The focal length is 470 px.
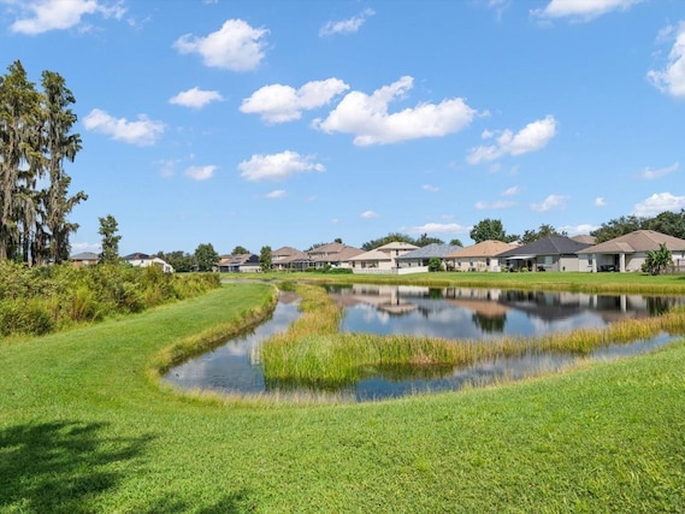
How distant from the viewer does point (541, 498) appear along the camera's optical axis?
4.79 metres

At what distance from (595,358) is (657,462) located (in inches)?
437

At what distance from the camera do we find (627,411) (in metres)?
6.42

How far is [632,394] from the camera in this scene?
23.3 feet

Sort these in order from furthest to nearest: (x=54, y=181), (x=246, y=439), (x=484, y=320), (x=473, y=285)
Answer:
(x=473, y=285), (x=54, y=181), (x=484, y=320), (x=246, y=439)

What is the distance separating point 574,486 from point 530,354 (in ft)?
41.5

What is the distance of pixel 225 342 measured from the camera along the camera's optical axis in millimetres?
21078

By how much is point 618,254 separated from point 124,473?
2469 inches

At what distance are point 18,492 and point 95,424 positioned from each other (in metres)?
2.55

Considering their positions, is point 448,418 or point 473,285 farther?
point 473,285

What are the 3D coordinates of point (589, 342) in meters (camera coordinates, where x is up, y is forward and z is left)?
(-3.20, 17.63, -9.24)

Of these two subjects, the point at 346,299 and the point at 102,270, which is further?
the point at 346,299

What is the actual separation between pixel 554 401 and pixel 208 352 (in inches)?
572

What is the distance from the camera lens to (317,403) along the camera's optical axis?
11052 millimetres

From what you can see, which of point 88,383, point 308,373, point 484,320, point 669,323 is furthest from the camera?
point 484,320

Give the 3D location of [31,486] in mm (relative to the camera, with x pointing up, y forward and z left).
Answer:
(-2582, 5344, 3484)

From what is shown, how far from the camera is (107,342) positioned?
50.5 ft

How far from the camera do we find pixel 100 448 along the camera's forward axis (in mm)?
6569

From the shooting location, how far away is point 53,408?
860 centimetres

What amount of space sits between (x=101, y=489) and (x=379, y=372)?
34.9ft

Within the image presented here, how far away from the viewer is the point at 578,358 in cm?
1532

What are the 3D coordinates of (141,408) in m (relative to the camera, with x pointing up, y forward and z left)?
(-2.94, 9.19, 3.89)

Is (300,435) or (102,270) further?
(102,270)
